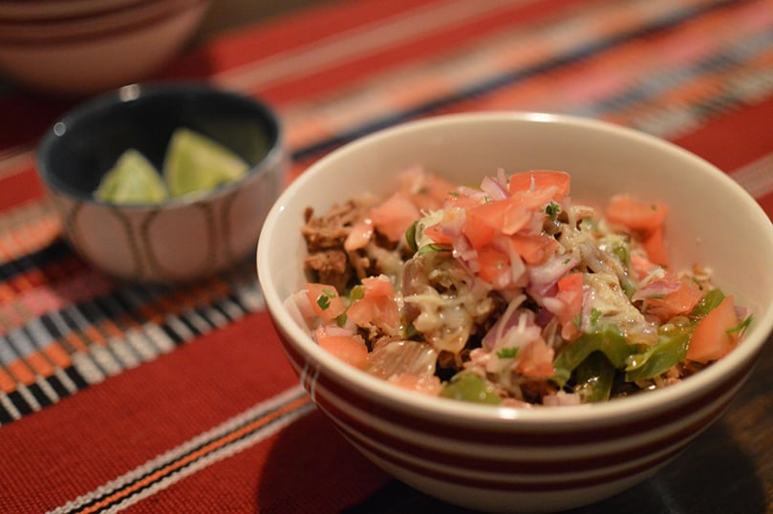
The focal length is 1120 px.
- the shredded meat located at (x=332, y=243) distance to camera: 0.323 meters
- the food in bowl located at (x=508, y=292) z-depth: 0.289 meters
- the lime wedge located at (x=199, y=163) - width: 0.021 meters
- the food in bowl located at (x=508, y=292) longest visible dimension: 0.118 meters
